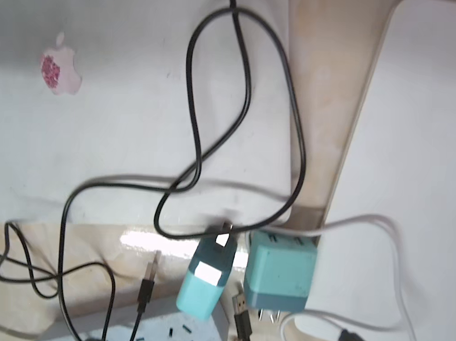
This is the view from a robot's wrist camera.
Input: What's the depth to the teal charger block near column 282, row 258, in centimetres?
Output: It's 19.6cm away.
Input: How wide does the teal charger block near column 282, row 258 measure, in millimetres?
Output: Best guess: 44mm.
